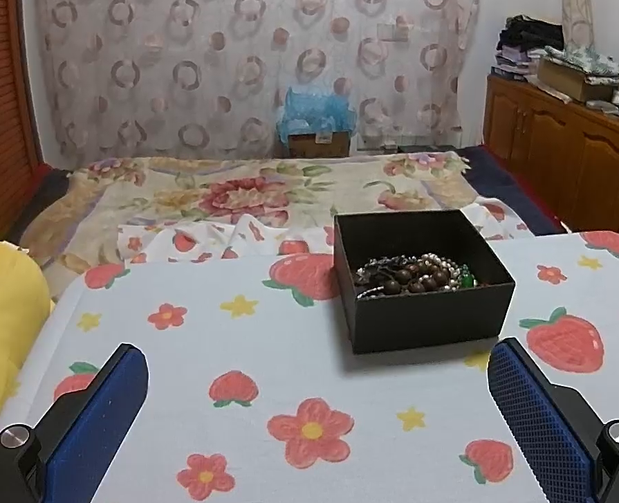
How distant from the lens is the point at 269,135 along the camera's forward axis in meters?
2.17

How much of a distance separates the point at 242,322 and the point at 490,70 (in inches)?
91.02

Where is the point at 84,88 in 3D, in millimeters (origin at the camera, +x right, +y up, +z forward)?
(-1178, 829, 1875)

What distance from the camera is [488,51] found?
2039 mm

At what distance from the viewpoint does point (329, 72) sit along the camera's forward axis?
2.04 metres

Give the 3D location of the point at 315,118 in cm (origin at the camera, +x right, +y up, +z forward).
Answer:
(2.6, 66.2, 205.8)

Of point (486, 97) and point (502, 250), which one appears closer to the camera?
point (502, 250)

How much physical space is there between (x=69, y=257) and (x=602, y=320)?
0.96 meters

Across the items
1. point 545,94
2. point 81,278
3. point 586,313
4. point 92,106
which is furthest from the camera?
point 92,106

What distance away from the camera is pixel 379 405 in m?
0.28

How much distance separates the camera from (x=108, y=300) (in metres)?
0.38

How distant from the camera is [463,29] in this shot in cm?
193.1

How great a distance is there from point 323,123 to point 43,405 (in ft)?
6.35

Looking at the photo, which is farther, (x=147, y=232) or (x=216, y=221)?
(x=216, y=221)

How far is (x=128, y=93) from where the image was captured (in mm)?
1931

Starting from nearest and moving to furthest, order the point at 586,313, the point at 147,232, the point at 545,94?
the point at 586,313
the point at 147,232
the point at 545,94

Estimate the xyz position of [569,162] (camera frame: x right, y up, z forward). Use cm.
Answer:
(112.9, 37.0, 157.2)

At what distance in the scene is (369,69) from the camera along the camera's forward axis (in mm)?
2042

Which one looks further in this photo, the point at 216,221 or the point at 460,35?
the point at 460,35

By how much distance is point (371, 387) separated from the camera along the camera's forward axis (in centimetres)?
29.7

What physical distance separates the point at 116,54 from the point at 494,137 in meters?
2.09

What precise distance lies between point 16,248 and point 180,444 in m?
0.54

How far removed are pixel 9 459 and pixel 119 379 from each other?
0.04 metres
